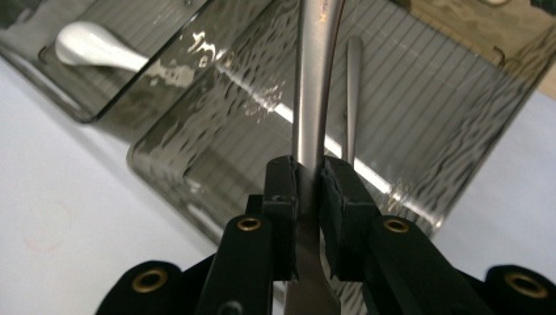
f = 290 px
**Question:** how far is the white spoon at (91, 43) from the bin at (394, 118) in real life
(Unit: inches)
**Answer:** 10.3 inches.

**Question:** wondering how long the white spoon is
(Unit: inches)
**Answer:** 2.4 inches.

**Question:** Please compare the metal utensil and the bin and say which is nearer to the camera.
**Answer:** The metal utensil.

